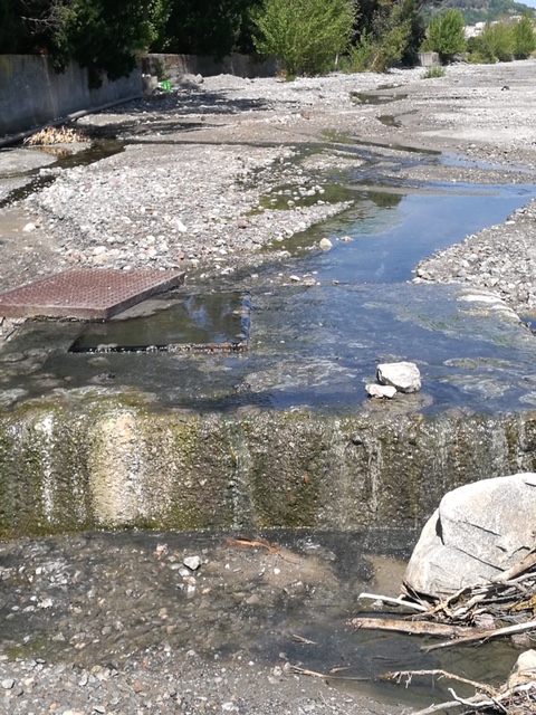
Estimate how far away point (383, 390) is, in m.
4.922
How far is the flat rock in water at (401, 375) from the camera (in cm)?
499.2
